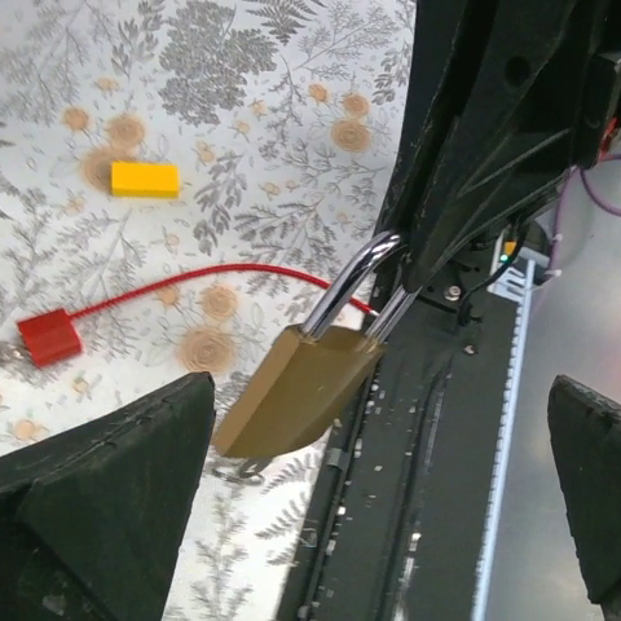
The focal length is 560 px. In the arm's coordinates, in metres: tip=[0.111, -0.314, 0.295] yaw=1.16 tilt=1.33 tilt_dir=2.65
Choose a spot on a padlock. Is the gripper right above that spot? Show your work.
Padlock: pixel (318, 362)
Going straight down, the gripper lands at: (313, 446)
Gap right in the picture ≈ -0.007 m
Gap up in the picture ≈ 0.020 m
Picture right, in the arm's axes = (cos(yaw), sin(yaw)) = (cos(1.16), sin(1.16)) = (0.399, 0.917)
Picture up, in the arm's axes = (-sin(yaw), cos(yaw)) = (-0.917, 0.399)
Move = gap right · picture right + gap up · picture up = -0.007 · (0.399, 0.917) + 0.020 · (-0.917, 0.399) = (-0.021, 0.002) m
New position = tip + move = (0.111, -0.314) + (-0.021, 0.002) = (0.090, -0.312) m
Length of the move = √((-0.021)² + 0.002²) = 0.021 m
Lined up (within 0.02 m)? 0.021 ≥ 0.02, so no
